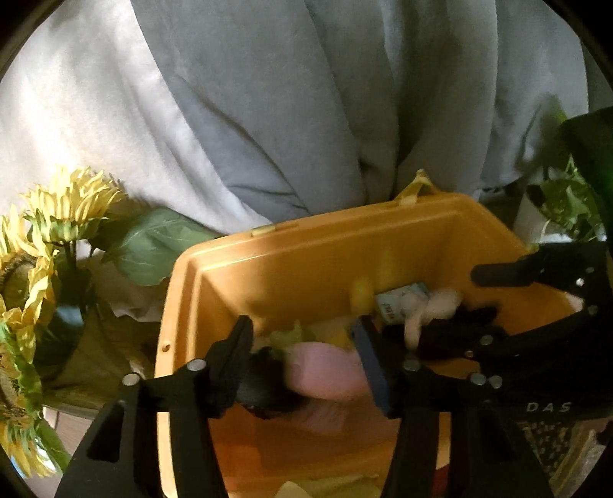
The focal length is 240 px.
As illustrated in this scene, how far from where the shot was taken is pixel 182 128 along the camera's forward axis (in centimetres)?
20.4

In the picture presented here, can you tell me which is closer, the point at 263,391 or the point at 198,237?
the point at 263,391

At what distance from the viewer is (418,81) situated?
0.496ft

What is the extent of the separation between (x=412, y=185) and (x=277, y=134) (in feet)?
0.408

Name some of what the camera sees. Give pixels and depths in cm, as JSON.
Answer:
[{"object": "pink egg", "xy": [326, 369], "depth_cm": 14.3}]

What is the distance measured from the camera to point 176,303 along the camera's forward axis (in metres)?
0.144

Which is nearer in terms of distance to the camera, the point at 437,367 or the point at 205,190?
the point at 437,367

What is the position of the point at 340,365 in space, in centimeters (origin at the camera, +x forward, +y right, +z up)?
(14.7, 2.4, -7.1)

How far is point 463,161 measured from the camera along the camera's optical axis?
0.597ft

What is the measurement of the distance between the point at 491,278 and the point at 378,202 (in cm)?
15.1

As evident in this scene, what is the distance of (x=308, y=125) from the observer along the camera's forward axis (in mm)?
163

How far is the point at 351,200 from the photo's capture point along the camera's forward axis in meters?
0.232

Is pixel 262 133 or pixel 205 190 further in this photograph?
pixel 205 190

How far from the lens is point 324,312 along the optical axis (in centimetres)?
25.7

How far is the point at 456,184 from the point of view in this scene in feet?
0.667

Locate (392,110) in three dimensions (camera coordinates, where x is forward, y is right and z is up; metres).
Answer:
(0.177, 0.083, 0.140)

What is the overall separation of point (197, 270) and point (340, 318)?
0.168 metres

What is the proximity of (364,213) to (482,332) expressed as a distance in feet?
0.444
